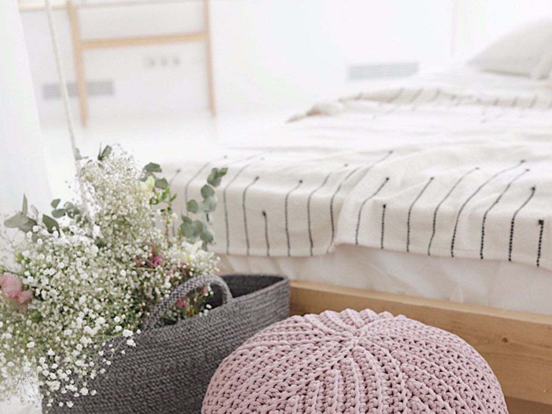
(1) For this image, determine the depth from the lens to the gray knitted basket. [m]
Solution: about 2.6 m
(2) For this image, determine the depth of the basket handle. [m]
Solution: about 2.5 m
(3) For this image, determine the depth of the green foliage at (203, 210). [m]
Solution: about 2.7 m
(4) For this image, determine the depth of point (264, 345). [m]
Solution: about 2.4 m
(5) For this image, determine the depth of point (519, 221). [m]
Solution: about 2.6 m
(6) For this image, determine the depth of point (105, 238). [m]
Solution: about 2.6 m
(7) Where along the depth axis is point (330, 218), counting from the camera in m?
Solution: about 2.8 m
